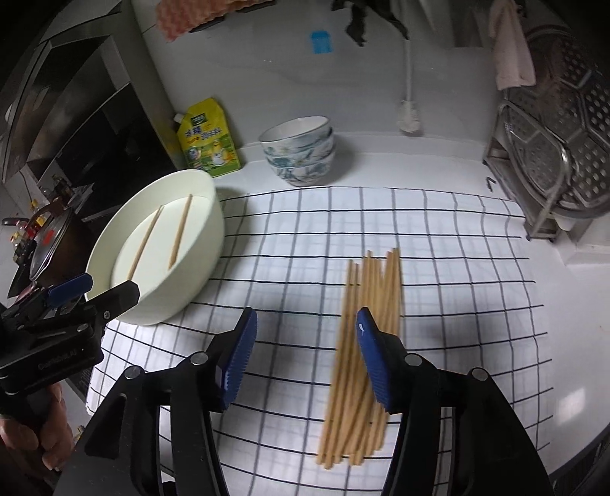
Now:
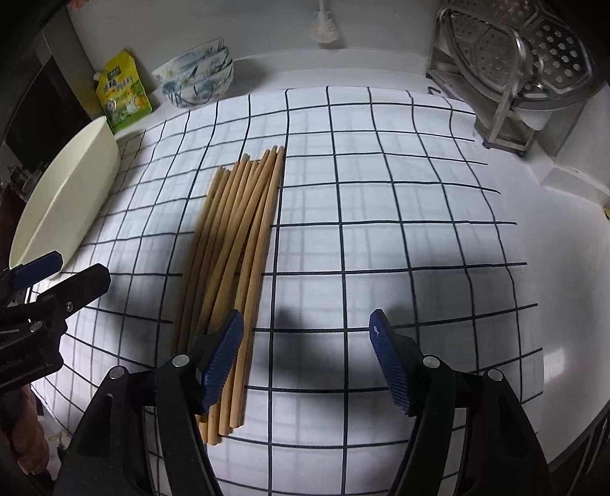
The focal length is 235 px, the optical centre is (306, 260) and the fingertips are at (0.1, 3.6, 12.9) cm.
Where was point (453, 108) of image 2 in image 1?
[510, 214]
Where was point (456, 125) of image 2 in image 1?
[510, 227]
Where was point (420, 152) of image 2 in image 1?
[487, 254]
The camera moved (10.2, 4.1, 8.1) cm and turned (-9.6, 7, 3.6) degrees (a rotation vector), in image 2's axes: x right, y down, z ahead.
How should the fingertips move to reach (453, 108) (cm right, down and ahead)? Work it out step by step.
Match in image 1: (510, 214)
Lens distortion: too large to triangulate
Estimated depth ≈ 18.2 cm
Right of the camera ≈ 16.4 cm
Down from the camera ≈ -17.0 cm
Offset = (right, down, depth) − fingertips = (16.4, -17.0, 18.2) − (0.1, 3.6, 12.9) = (16.3, -20.6, 5.3) cm
Between the fingers? no
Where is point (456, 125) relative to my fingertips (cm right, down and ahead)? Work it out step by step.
Match in image 1: (510, 227)
Lens distortion: too large to triangulate
Estimated depth ≈ 19.7 cm
Right of the camera ≈ 17.4 cm
Down from the camera ≈ -15.6 cm
Offset = (right, down, depth) − fingertips = (17.4, -15.6, 19.7) − (0.1, 3.6, 12.9) = (17.3, -19.2, 6.8) cm
Between the fingers? no
